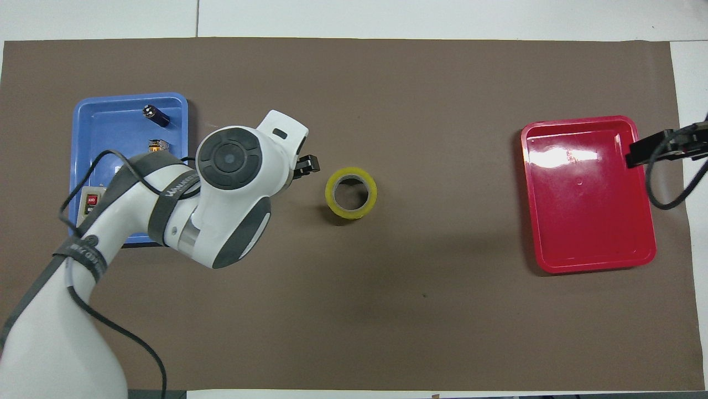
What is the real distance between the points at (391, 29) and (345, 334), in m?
0.715
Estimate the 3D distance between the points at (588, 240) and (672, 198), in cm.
21.0
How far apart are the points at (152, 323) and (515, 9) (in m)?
1.100
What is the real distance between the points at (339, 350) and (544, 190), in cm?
57.6
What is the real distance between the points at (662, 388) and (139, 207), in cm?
106.0
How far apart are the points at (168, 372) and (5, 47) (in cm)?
86.3
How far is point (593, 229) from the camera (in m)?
0.845
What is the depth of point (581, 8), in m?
0.913
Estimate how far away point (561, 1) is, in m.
0.914
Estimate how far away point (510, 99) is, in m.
0.880
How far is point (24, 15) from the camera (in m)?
0.918
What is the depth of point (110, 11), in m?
0.917
